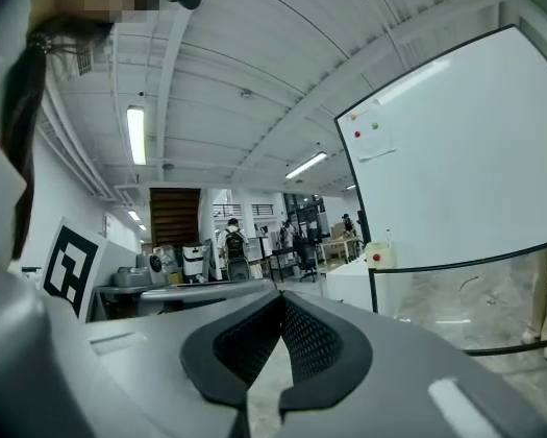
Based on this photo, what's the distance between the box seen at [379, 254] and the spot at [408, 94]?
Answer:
Roughly 0.707 m
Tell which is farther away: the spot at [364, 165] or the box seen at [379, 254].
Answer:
The spot at [364, 165]
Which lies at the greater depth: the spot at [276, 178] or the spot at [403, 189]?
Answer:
The spot at [276, 178]
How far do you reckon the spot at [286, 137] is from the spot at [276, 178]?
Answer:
Roughly 1.360 m
